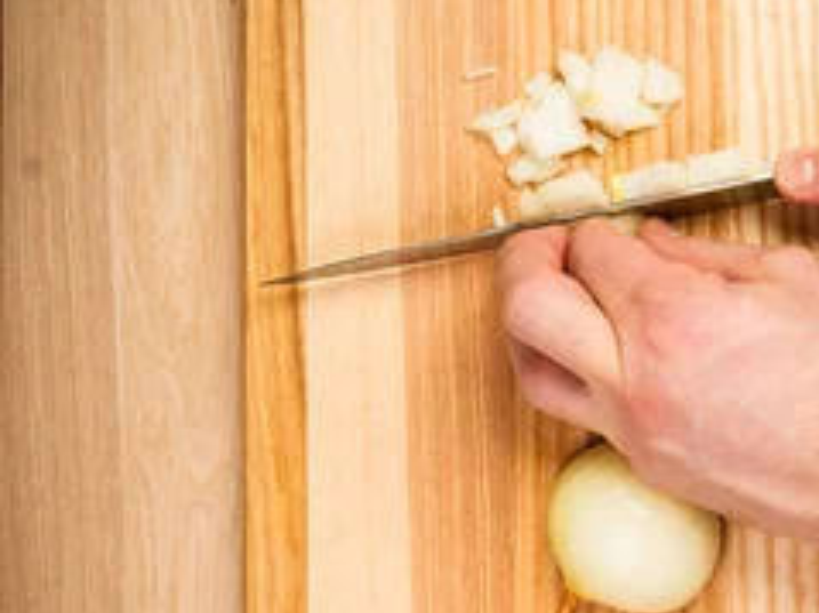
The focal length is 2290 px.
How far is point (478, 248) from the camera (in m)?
0.778
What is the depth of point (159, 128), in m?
0.822
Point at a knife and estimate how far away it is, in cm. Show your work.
Position in the image: (488, 241)
Opposite edges: (262, 282), (776, 186)
Size in pixels = √((776 − 262)² + (282 − 186)²) = 523 px
Physical size ≈ 17.5 cm
Distance = focal length × physical size ÷ size in pixels = 2290 × 17.5 ÷ 523 = 76.6 cm
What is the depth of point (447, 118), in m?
0.781
